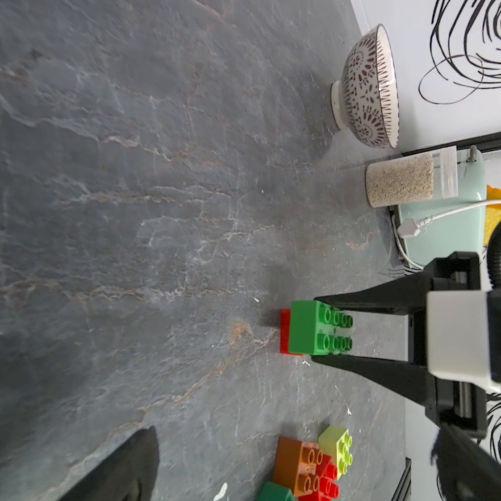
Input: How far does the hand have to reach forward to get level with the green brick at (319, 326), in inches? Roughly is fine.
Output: 4 in
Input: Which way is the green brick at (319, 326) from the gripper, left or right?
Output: right
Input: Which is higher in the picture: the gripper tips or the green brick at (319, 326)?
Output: the green brick at (319, 326)
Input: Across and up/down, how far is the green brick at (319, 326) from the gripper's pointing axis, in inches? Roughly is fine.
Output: 1 in to the right / 1 in down
